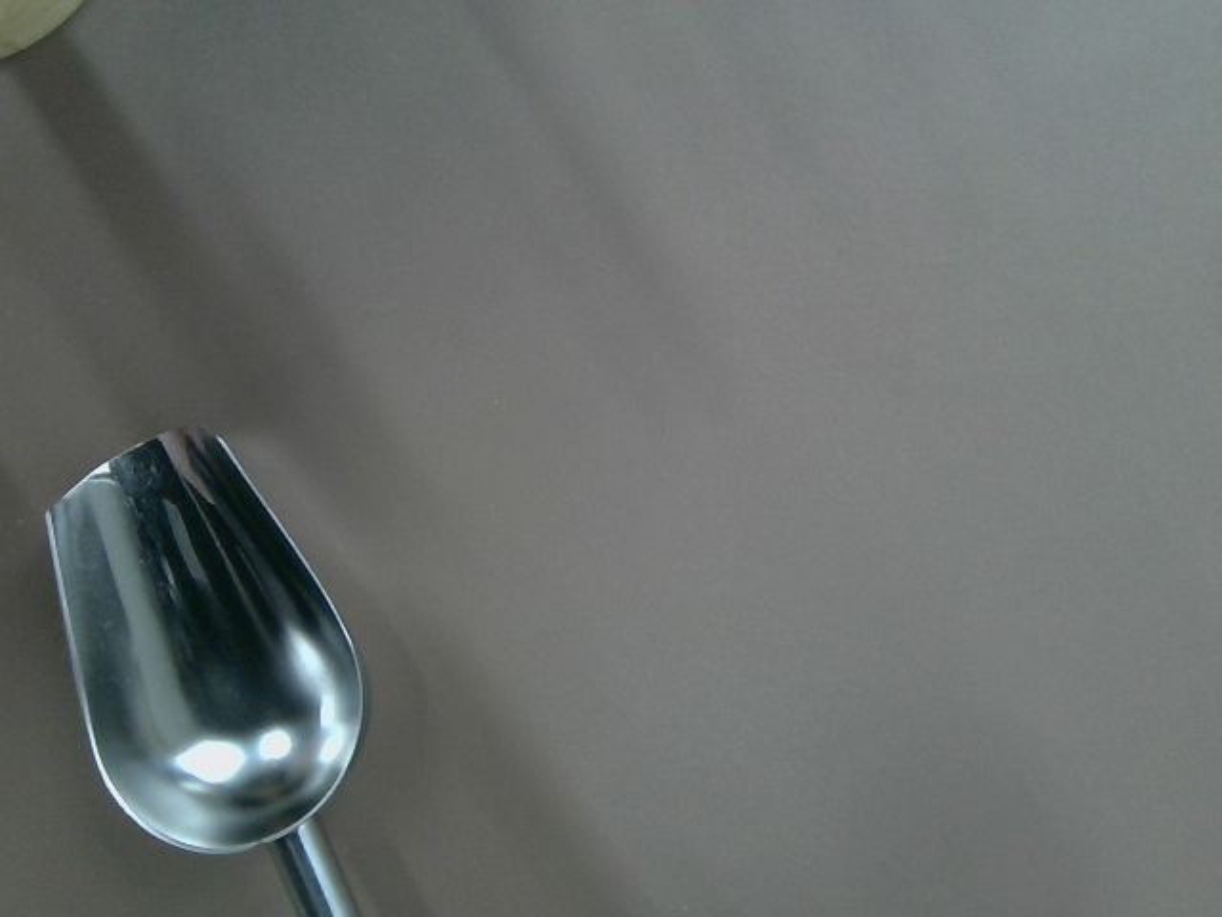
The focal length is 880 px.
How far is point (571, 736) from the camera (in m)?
0.347
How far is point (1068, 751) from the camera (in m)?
0.353
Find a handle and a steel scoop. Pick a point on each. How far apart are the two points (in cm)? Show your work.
Handle: at (312, 874), depth: about 30.0 cm
Steel scoop: at (214, 660), depth: about 30.0 cm
Gap in the image plane: about 8.0 cm
Depth gap = 30.0 - 30.0 = 0.0 cm
Distance = sqrt(gap in the image plane^2 + depth gap^2) = sqrt(8.0^2 + 0.0^2) = 8.0 cm
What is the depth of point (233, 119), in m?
0.320
